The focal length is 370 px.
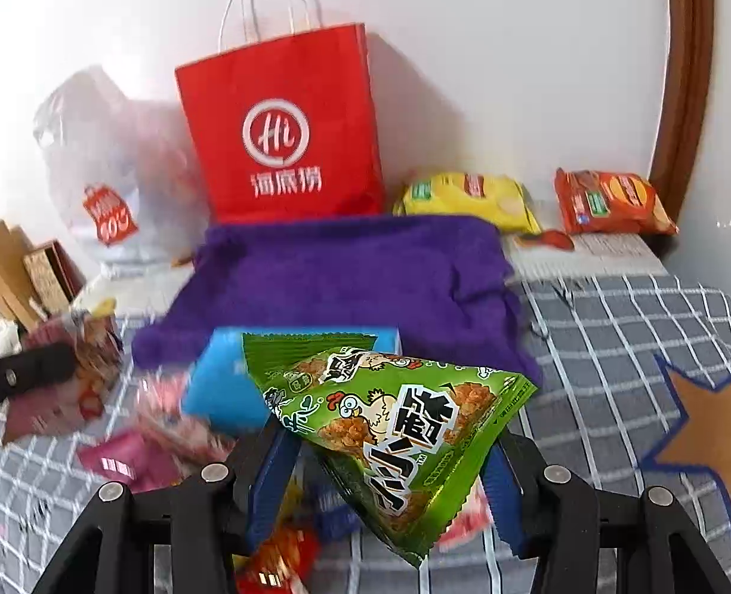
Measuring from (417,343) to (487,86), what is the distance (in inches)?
14.94

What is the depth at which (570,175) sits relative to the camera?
46.2cm

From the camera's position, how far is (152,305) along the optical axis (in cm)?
42.6

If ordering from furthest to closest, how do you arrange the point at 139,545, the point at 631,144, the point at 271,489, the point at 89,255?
the point at 89,255
the point at 631,144
the point at 271,489
the point at 139,545

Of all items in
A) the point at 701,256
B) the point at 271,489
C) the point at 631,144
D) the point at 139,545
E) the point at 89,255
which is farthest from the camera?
the point at 89,255

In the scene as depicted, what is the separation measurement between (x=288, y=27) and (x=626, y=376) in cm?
55.9

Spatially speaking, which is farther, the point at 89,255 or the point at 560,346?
the point at 89,255

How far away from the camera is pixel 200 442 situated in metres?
0.213

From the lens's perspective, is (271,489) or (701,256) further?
(701,256)

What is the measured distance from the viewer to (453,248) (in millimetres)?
413

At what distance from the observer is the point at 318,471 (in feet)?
0.792

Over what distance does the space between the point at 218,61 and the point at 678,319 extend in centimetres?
59.3

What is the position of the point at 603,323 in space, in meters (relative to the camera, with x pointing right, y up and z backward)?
(0.232, -0.025, -0.307)

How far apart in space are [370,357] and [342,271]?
320 millimetres

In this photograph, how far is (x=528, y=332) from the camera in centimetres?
31.4

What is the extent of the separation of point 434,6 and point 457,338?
415mm

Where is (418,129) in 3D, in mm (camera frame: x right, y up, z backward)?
(72, 239, -482)

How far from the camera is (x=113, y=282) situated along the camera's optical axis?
1.623 ft

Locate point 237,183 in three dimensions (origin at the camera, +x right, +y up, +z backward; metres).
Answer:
(-0.169, 0.148, -0.447)

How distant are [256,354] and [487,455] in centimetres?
7.5

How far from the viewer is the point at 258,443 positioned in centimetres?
8.7

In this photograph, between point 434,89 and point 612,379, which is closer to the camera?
point 612,379

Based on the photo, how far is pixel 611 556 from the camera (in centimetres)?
14.9
